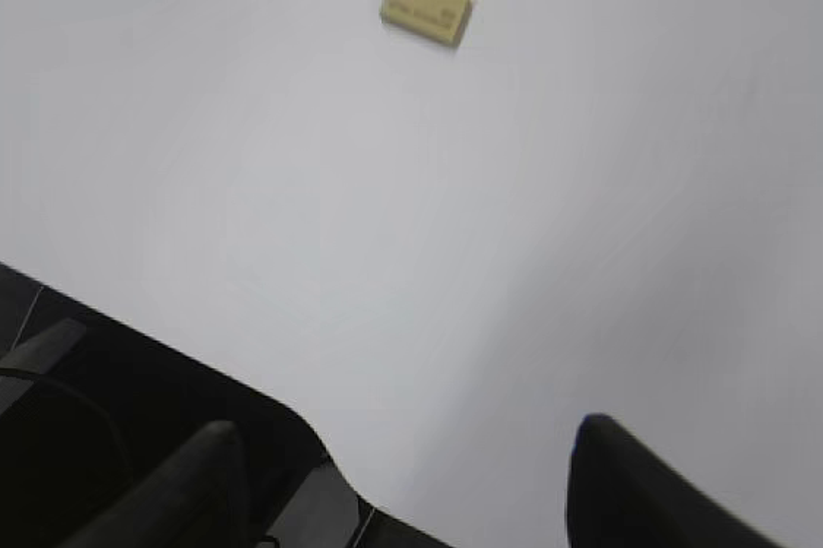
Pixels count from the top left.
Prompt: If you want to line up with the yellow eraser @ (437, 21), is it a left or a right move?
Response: right

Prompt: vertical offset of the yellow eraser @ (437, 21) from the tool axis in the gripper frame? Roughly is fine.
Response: 6 centimeters up

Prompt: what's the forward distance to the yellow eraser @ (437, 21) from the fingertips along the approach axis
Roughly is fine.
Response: 21 centimeters

